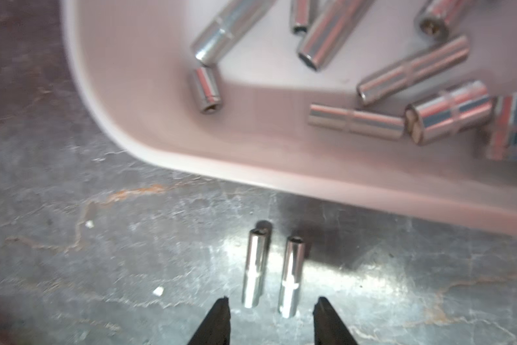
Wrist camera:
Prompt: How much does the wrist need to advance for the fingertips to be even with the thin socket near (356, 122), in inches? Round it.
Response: 2 inches forward.

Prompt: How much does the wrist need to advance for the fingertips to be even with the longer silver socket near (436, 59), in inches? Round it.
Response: 2 inches forward.

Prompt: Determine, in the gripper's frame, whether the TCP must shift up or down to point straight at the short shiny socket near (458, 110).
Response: In the gripper's own frame, the vertical direction toward the short shiny socket near (458, 110) is up.

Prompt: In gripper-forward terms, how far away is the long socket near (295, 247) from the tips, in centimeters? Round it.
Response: That'd be 4 centimeters.

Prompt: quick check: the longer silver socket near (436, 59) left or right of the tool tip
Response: Right!

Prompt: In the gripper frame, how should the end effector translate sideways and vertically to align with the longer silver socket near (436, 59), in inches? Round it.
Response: It's 3 inches right and 4 inches up in the gripper's frame.

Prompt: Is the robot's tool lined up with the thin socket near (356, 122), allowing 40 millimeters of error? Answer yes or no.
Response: no

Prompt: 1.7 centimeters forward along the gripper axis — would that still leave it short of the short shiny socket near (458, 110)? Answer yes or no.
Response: yes

